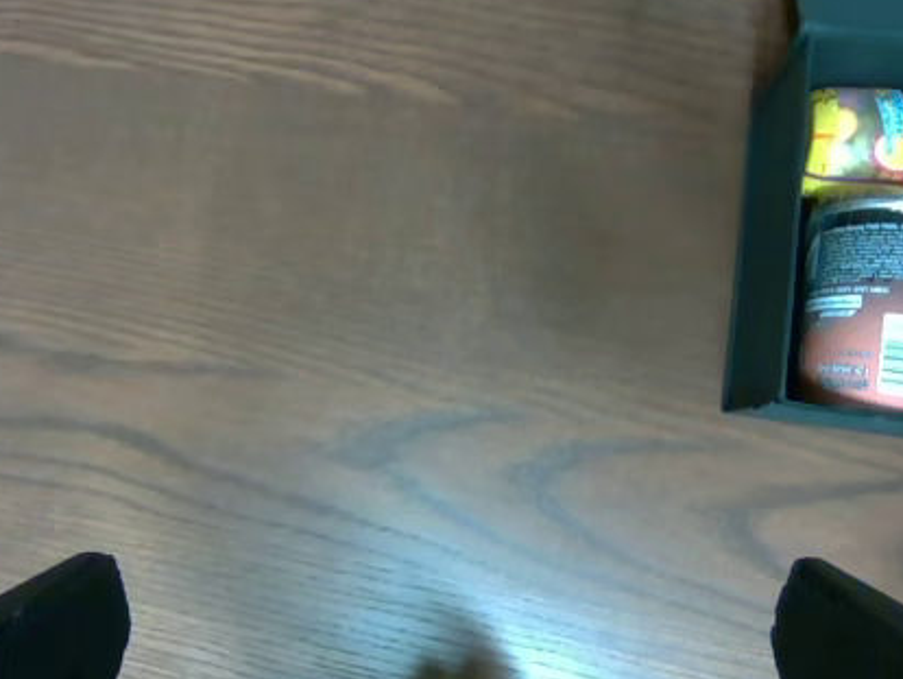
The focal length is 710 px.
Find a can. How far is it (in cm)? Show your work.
Pixel: (882, 241)
Edge pixels: (867, 406), (888, 198)
Size in the image = √((888 − 867)² + (406 − 198)²) = 209 px
Physical size ≈ 10.1 cm
Distance from the camera = focal length × physical size ÷ size in the image = 710 × 10.1 ÷ 209 = 34.3 cm
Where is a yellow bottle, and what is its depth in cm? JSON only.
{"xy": [901, 138], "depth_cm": 34.5}
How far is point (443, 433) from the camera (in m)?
0.407
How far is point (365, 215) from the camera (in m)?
0.432
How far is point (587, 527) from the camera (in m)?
0.390
